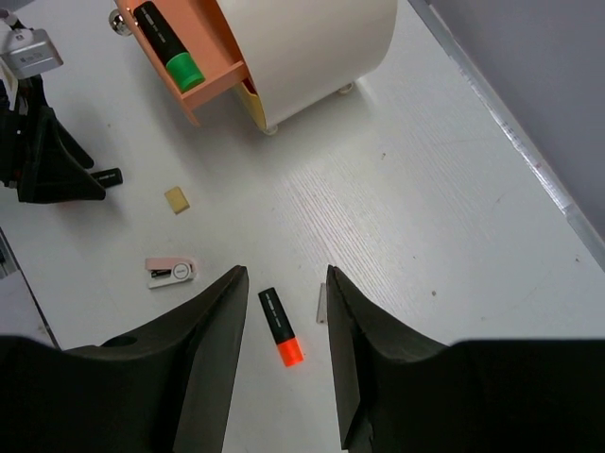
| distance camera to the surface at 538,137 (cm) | 53 |
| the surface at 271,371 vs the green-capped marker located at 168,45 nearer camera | green-capped marker located at 168,45 |
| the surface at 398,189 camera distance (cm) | 53 |
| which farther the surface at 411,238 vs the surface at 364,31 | surface at 411,238 |
